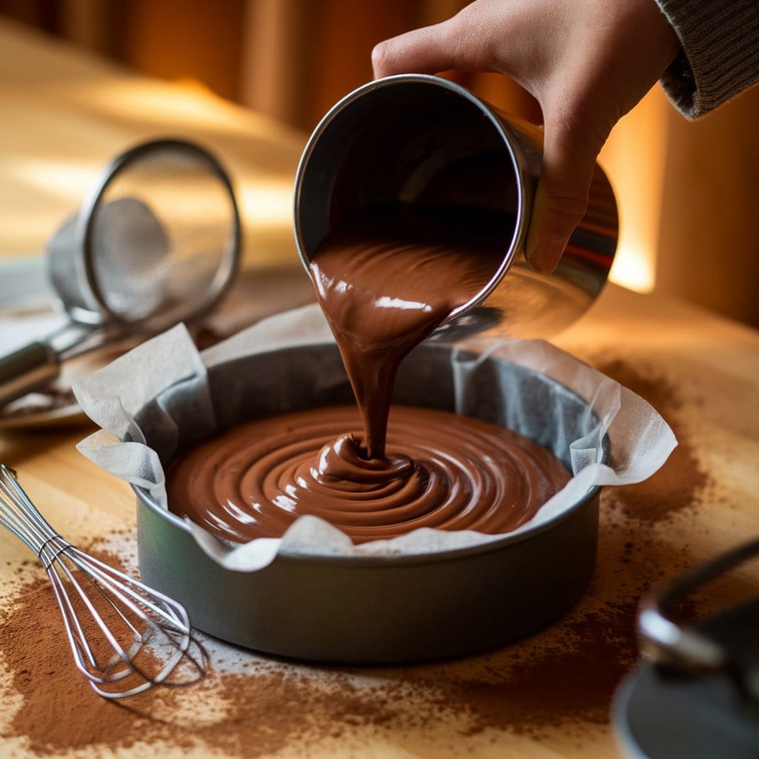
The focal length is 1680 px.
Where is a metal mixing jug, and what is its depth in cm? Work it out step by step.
Location: (449, 172)
Edge pixels: (326, 115), (602, 286)
Span in pixels = sqrt((602 - 326)^2 + (286 - 115)^2) = 325 px
Real span: about 14.8 cm
Distance from the camera = focal length * real span / span in pixels = 1680 * 14.8 / 325 = 76.5 cm
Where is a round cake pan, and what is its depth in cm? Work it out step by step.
Location: (381, 582)
Edge pixels: (138, 545), (597, 518)
Span in pixels = sqrt((597 - 138)^2 + (545 - 518)^2) = 460 px
Real span: about 18.4 cm
Distance from the camera = focal length * real span / span in pixels = 1680 * 18.4 / 460 = 67.2 cm
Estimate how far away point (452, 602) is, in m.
0.660
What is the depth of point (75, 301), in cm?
98.4
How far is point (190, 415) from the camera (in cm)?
80.9
